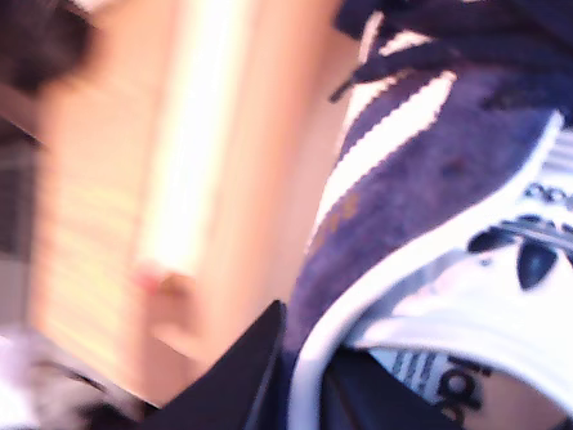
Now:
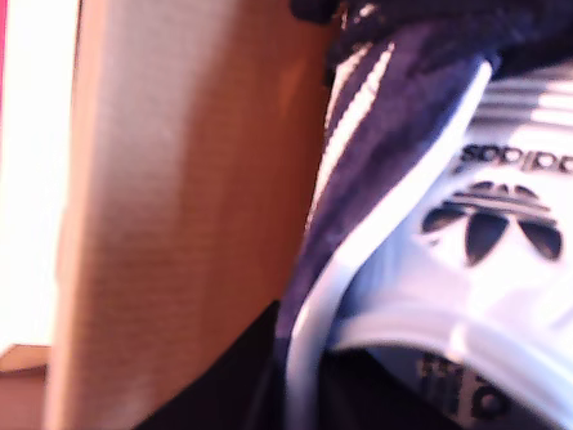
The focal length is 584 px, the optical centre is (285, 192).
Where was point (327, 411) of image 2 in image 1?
on the gripper
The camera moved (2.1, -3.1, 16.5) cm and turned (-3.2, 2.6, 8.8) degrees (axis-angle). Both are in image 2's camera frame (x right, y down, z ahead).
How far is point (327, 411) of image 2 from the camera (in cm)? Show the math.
Match in image 1: it moves with the camera, so can't triangulate
Estimated depth ≈ 9.4 cm
